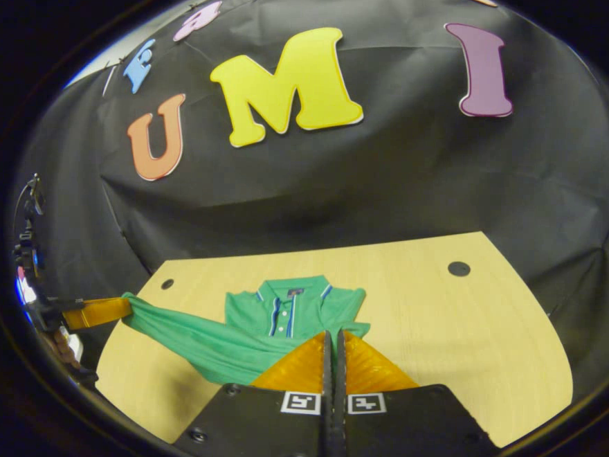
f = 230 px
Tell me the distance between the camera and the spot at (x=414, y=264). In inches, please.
About 17.2 in.
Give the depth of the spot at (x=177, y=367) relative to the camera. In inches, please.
About 12.1 in.
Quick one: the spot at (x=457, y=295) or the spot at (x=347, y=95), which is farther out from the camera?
The spot at (x=347, y=95).
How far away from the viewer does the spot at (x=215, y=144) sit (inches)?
About 21.5 in.
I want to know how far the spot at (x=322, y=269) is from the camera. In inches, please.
About 20.1 in.
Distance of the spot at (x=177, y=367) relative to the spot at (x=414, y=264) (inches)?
About 21.8 in.
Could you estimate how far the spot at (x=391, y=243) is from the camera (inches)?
About 21.1 in.
